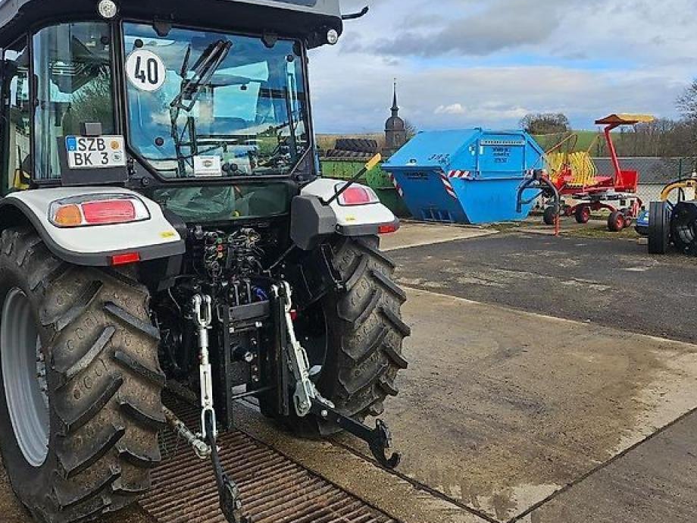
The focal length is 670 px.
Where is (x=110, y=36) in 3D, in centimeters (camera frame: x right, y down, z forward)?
(-101, -95, 278)

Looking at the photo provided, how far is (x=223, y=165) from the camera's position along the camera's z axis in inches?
123

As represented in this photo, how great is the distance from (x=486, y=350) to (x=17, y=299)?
135 inches

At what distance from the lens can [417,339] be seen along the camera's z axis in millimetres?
5537

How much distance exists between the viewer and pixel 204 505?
292 centimetres

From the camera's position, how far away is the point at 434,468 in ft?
10.8

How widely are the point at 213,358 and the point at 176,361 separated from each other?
0.76 ft

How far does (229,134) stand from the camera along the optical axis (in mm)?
3172

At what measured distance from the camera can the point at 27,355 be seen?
3.10m

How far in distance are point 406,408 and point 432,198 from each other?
10211mm

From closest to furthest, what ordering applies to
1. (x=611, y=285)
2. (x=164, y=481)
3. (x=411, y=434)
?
(x=164, y=481) < (x=411, y=434) < (x=611, y=285)

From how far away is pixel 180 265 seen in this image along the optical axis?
279cm

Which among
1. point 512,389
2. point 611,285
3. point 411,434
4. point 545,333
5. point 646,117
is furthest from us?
point 646,117

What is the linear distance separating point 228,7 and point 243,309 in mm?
1352

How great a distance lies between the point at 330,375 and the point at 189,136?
1.32m

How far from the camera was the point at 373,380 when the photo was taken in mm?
3300

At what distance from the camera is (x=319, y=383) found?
11.0ft

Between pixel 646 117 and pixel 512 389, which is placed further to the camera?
pixel 646 117

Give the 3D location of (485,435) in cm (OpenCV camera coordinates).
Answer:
(74, 94, 367)

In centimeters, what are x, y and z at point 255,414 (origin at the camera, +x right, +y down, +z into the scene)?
(-54, 89, 392)

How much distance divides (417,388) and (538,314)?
2.39 meters

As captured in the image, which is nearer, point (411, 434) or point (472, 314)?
point (411, 434)
